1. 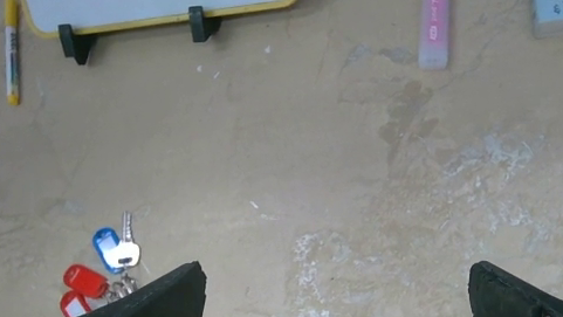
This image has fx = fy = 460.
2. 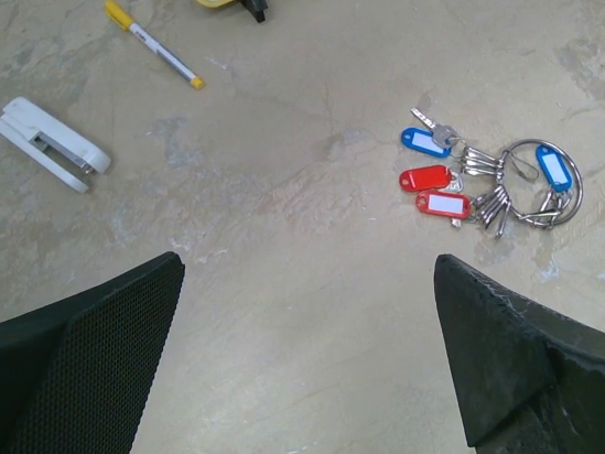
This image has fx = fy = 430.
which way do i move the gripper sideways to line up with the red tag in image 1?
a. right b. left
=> b.
